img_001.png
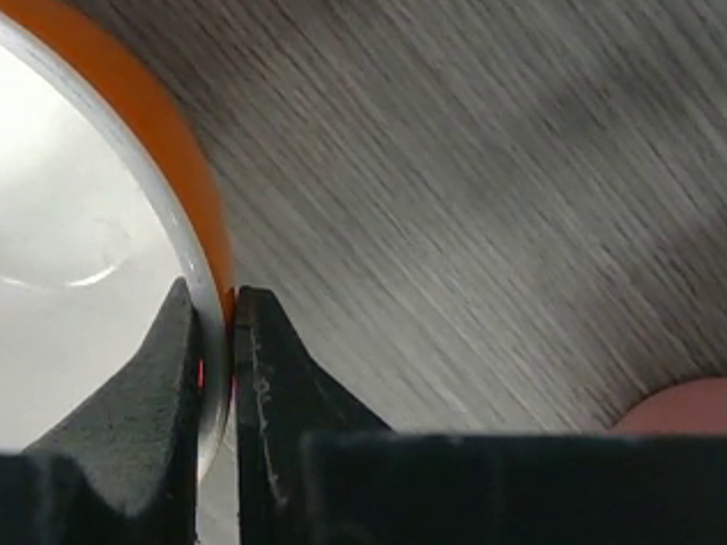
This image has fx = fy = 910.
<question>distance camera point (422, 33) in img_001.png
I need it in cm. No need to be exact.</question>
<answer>18</answer>
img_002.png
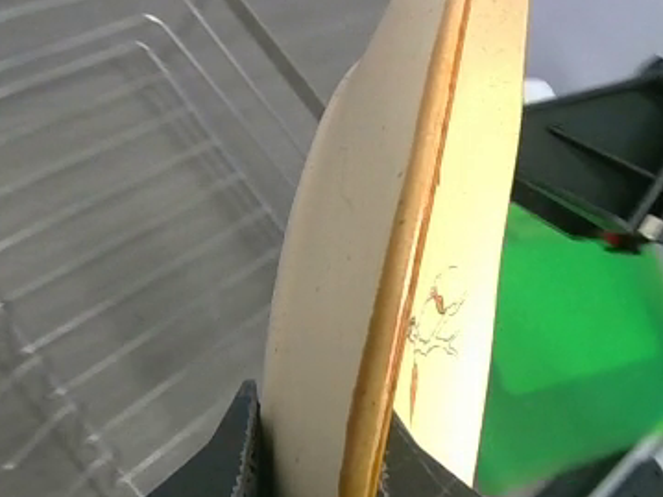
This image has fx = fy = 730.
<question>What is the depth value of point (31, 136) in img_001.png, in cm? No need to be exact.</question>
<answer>16</answer>
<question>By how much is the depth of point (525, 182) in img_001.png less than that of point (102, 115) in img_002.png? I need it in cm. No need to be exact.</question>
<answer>32</answer>
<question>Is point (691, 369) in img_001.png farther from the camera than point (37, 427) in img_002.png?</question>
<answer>nope</answer>
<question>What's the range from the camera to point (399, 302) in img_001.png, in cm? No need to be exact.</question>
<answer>21</answer>
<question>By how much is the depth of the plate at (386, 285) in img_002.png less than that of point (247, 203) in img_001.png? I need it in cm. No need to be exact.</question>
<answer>11</answer>
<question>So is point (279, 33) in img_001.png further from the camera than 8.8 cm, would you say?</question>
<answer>yep</answer>
